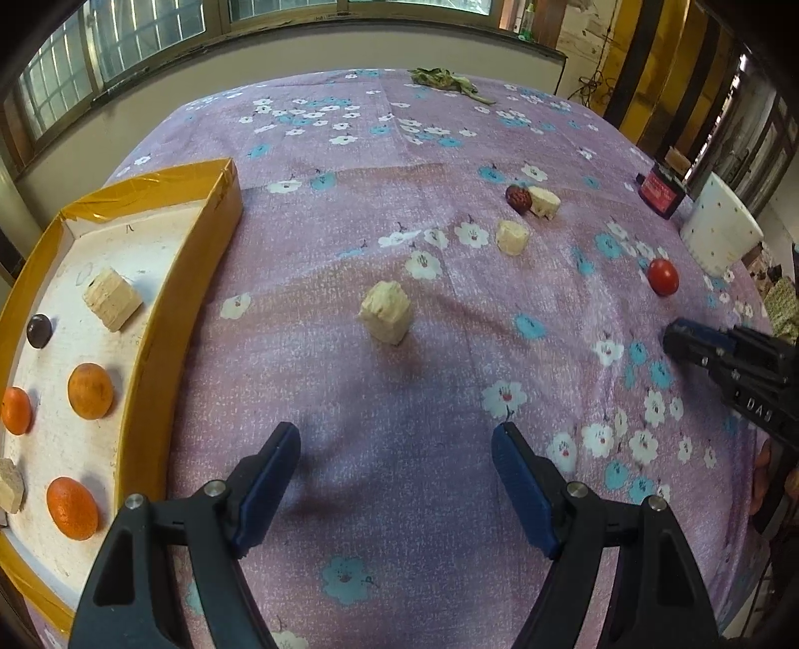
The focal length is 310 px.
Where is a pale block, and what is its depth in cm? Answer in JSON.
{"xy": [386, 311], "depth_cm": 13.1}
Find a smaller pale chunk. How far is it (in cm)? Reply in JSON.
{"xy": [512, 237], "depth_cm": 17.1}
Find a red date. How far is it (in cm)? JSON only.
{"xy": [518, 198], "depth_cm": 18.7}
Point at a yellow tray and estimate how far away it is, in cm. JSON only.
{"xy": [195, 279], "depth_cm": 13.5}
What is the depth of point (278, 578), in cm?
9.3
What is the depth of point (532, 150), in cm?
26.4
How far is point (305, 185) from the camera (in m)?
0.20
